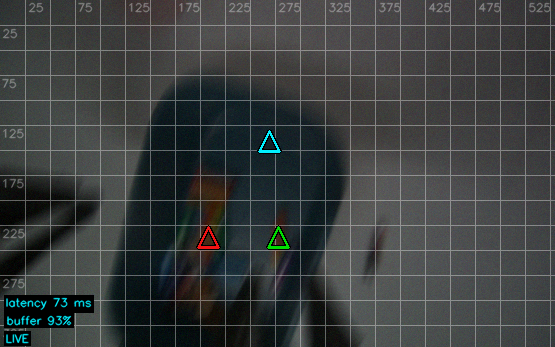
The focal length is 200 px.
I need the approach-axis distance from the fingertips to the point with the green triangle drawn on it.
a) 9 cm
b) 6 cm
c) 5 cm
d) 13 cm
a) 9 cm
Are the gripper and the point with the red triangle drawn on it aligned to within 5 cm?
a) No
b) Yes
a) No
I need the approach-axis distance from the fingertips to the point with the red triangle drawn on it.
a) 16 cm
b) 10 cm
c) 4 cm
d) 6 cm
b) 10 cm
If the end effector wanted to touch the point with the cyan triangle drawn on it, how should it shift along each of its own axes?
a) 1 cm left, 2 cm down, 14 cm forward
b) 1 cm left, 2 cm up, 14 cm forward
b) 1 cm left, 2 cm up, 14 cm forward
